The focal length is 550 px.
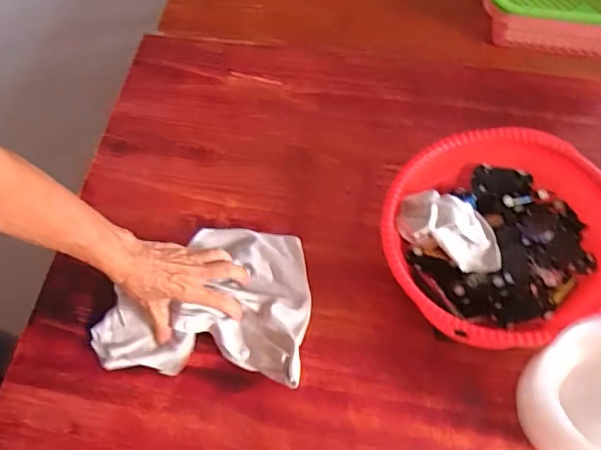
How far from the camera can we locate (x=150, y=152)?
2.436ft

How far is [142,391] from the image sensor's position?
599 millimetres

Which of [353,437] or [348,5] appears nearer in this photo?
[353,437]

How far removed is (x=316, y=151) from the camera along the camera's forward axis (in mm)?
731

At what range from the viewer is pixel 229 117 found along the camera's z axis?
766 millimetres

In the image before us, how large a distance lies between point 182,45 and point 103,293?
1.318ft

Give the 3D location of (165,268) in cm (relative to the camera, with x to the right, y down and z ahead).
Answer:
(-14.1, 4.5, 57.6)

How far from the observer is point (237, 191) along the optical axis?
0.71 m

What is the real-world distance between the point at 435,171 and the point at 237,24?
422mm

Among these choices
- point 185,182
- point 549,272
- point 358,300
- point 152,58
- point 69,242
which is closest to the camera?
point 69,242

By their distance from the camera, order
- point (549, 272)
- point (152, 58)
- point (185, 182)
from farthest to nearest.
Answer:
point (152, 58) → point (185, 182) → point (549, 272)

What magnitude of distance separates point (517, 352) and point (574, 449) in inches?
5.99

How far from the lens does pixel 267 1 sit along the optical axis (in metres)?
0.87

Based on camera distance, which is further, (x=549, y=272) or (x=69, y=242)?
(x=549, y=272)

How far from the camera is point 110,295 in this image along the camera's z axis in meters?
0.65

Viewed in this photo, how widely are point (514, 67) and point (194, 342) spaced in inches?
22.66

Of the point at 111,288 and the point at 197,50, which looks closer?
the point at 111,288

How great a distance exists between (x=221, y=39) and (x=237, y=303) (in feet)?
1.42

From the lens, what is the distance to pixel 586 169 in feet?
1.93

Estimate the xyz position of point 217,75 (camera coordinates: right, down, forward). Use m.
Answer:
(-0.122, -0.219, 0.805)

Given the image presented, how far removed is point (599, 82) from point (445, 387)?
0.48 metres

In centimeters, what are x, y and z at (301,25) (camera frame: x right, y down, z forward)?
(0.2, -30.5, 84.7)

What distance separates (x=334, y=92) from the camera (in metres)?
0.78
